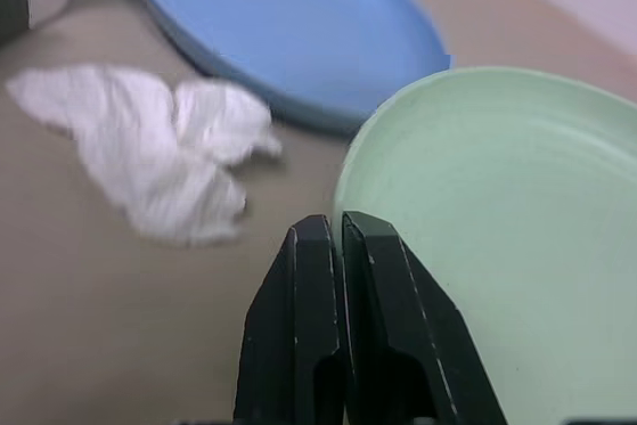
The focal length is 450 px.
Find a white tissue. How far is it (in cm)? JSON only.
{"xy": [155, 147], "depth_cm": 13.9}
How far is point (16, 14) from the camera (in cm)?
16.4
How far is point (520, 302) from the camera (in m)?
0.13
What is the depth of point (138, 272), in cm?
13.8
